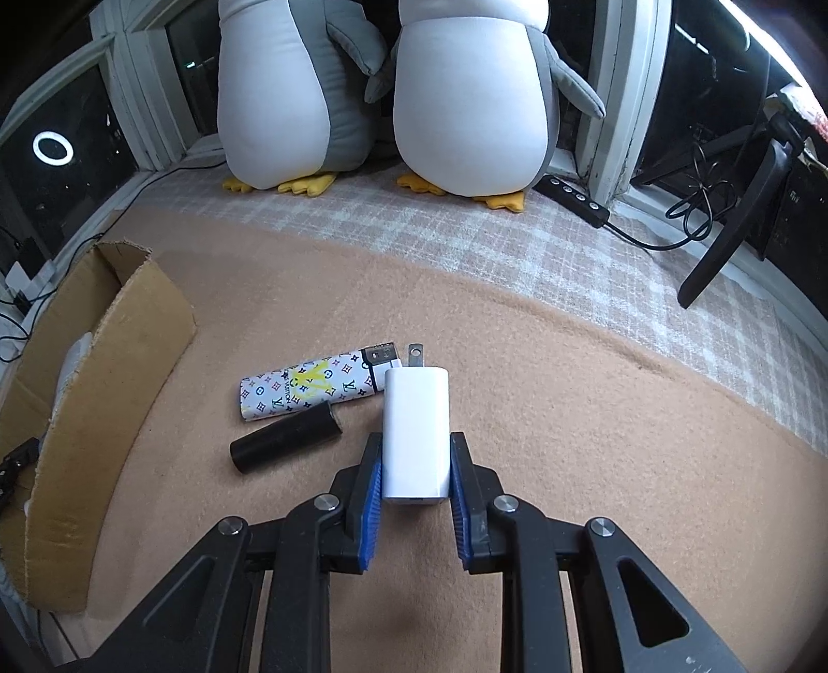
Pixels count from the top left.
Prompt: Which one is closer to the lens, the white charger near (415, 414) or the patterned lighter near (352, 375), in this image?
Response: The white charger.

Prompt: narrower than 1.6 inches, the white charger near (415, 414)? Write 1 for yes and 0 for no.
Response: 1

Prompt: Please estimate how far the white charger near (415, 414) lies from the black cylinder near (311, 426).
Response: 5 centimetres.

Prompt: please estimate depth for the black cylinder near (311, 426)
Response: 13 centimetres.

